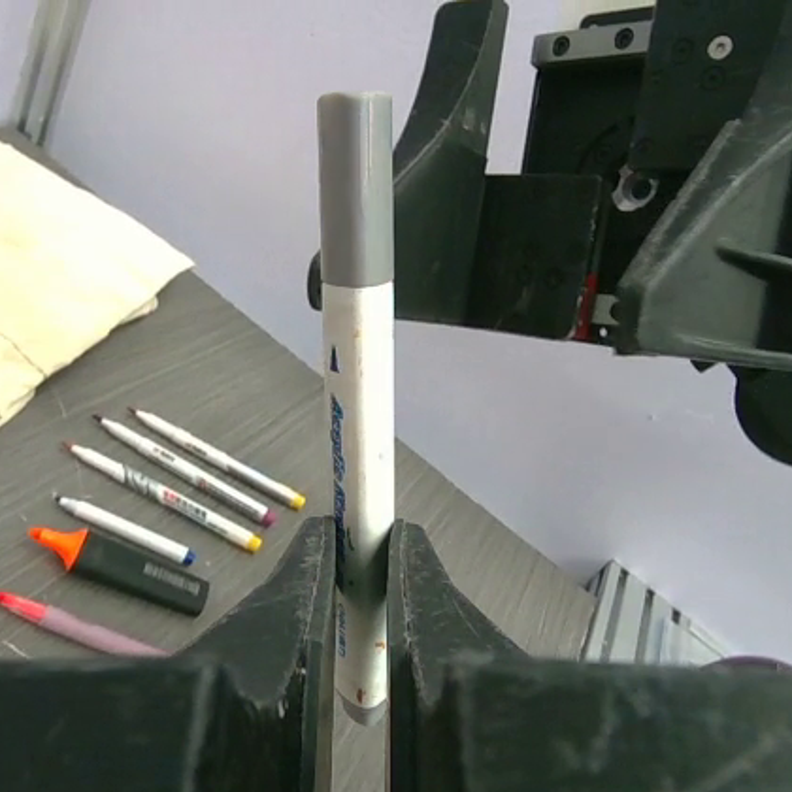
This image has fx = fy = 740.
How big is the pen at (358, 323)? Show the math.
Real size ≈ 12.0 cm
Opposite edges: (354, 95), (367, 723)
Apparent size = √((367 − 354)² + (723 − 95)²) = 628 px
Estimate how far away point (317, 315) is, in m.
0.710
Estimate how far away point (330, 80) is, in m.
0.626
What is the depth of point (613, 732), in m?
0.033
